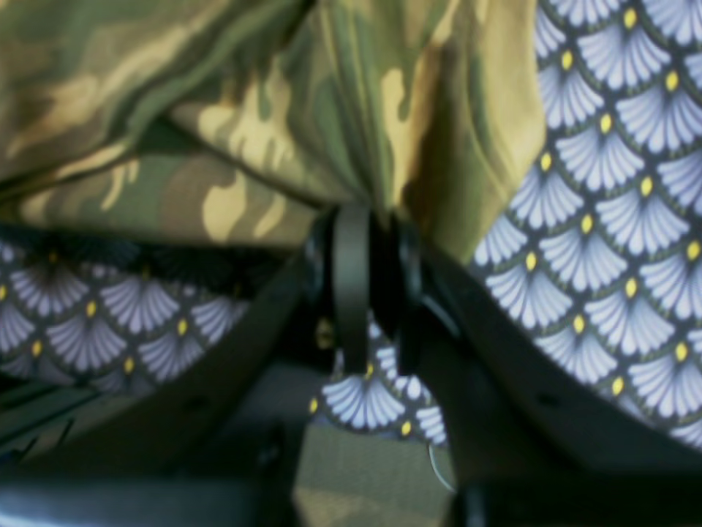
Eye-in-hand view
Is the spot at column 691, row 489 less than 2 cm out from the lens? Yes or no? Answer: no
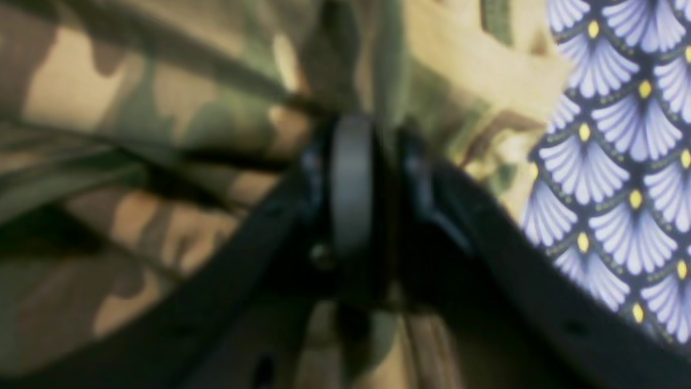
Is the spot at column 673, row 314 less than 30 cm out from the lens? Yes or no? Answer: yes
